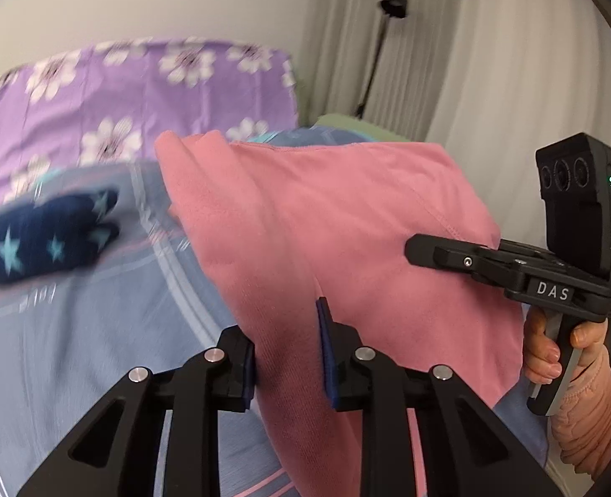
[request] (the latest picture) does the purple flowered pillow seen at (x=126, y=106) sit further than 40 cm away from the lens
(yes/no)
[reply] Yes.
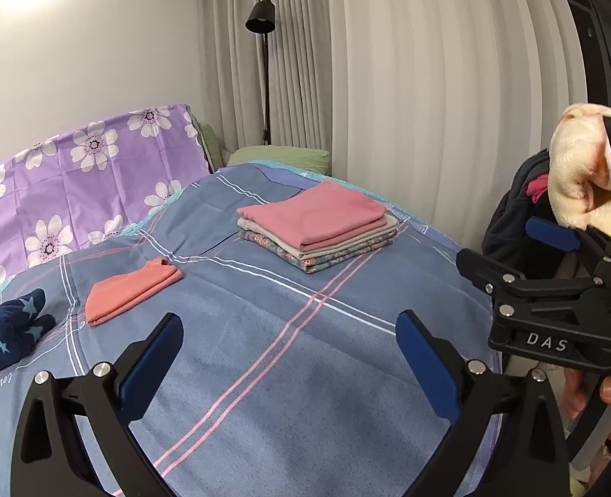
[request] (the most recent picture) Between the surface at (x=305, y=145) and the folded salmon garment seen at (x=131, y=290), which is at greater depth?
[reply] the surface at (x=305, y=145)
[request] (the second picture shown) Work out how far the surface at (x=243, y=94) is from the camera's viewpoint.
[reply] 118.3 cm.
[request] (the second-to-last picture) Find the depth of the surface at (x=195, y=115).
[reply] 83.9 cm, roughly.
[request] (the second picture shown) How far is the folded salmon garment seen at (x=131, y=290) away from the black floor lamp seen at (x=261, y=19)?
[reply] Approximately 106.2 cm.
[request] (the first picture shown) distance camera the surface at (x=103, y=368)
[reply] Approximately 15.8 cm.
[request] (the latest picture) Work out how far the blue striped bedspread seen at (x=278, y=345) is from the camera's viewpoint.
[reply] That's 28.3 cm.
